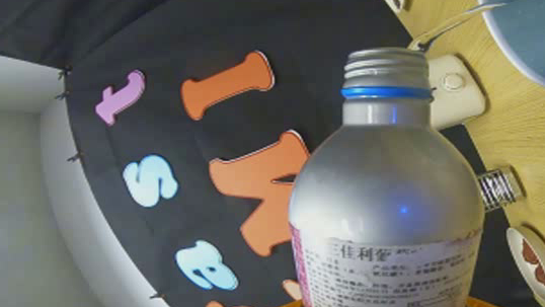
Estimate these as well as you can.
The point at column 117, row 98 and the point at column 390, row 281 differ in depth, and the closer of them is the point at column 390, row 281.
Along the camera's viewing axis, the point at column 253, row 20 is 91 cm out.
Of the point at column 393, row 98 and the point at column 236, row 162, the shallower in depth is the point at column 393, row 98.
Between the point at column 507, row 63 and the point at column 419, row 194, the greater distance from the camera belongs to the point at column 507, row 63.
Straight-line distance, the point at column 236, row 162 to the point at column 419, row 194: 90 cm.
